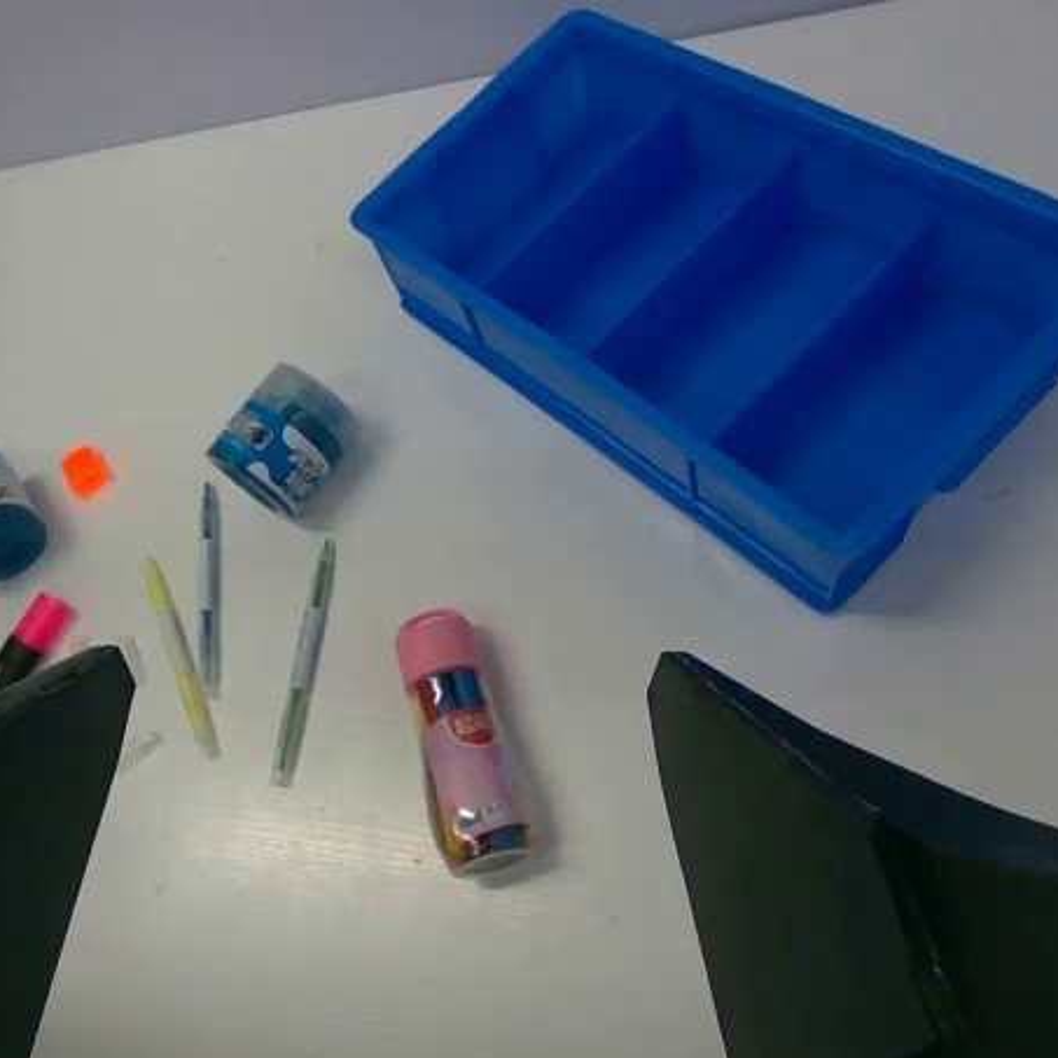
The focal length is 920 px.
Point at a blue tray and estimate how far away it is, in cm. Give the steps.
Location: (797, 314)
Endpoints: (598, 444), (838, 113)
Size in pixels = sqrt((838 - 598)^2 + (444 - 113)^2) = 409 px
Actual size: about 20.5 cm
Depth = focal length * actual size / size in pixels = 920 * 20.5 / 409 = 46.1 cm
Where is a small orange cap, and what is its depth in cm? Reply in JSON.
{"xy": [85, 465], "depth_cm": 62.8}
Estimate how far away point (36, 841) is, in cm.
11.6
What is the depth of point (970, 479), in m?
0.452
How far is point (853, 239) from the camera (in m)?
0.509
